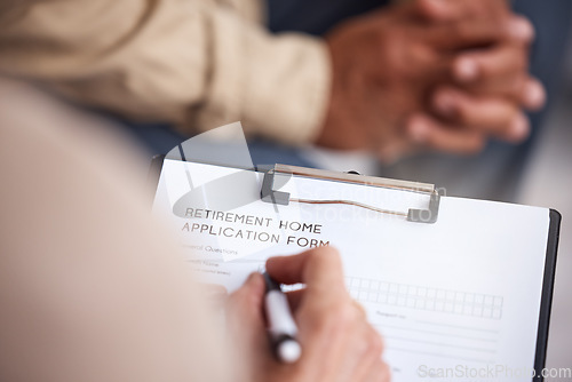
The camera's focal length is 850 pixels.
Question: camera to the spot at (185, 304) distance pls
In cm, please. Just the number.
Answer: 29.0

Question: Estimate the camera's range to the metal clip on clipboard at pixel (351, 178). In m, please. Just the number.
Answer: 0.504

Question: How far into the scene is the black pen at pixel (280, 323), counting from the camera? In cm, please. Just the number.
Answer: 40.7

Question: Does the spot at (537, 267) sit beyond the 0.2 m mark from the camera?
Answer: yes

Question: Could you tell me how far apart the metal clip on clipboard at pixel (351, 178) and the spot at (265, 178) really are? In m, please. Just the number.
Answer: 0.051

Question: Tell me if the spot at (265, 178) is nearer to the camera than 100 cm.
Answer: yes

